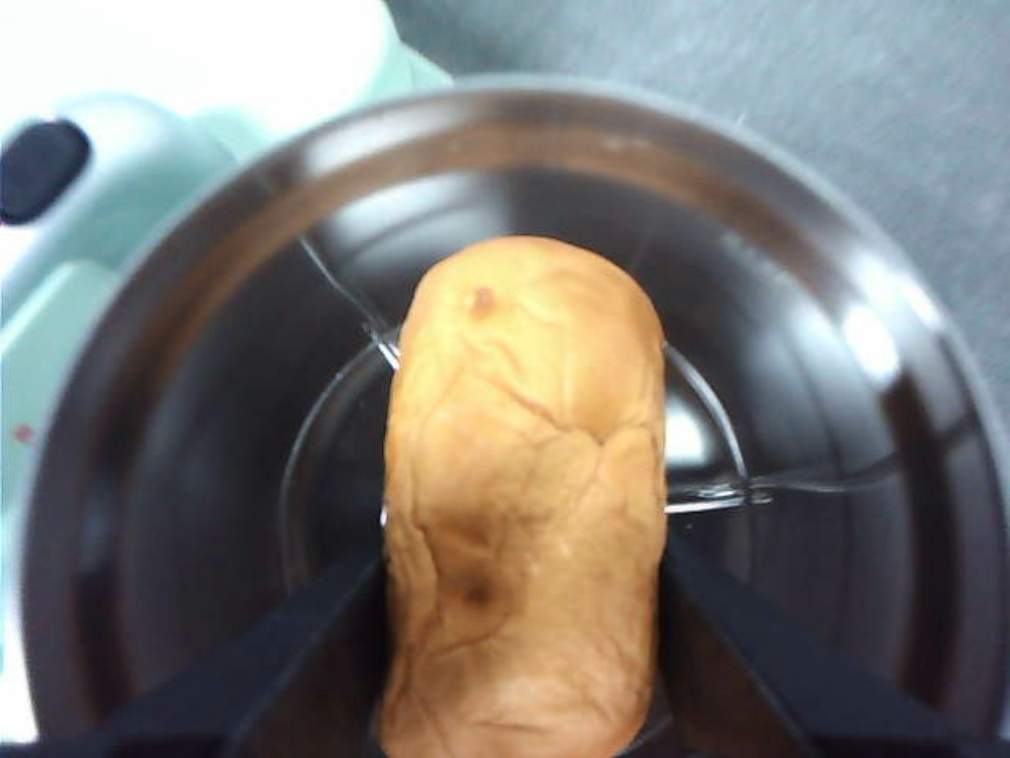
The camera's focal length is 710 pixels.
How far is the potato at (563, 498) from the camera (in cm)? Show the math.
Actual size ≈ 4.3 cm
Endpoints: (384, 494), (667, 501)
Size in pixels = √((667 - 384)² + (501 - 494)²) = 283 px
Depth = focal length · actual size / size in pixels = 710 · 4.3 / 283 = 10.8 cm
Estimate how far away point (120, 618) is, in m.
0.12
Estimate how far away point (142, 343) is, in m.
0.12
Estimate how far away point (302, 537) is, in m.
0.17
